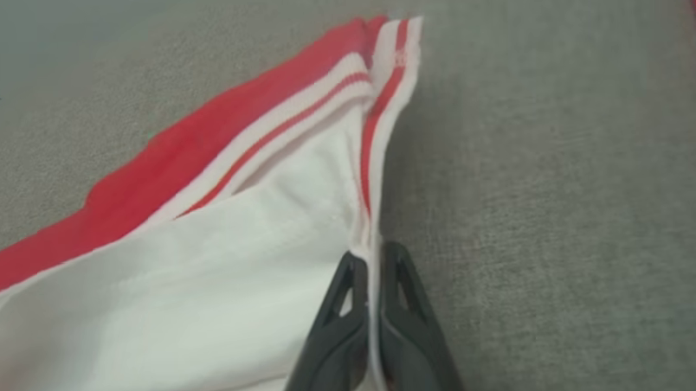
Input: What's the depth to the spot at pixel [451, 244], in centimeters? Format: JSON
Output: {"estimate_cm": 12.6}
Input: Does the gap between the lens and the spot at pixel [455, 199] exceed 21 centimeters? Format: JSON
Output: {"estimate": false}
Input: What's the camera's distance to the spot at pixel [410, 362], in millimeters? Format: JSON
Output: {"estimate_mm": 69}
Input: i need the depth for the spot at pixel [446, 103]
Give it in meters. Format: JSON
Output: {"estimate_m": 0.156}
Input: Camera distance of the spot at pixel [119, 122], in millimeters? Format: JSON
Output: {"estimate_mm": 259}
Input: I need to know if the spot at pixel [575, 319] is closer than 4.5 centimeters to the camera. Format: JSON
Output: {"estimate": false}
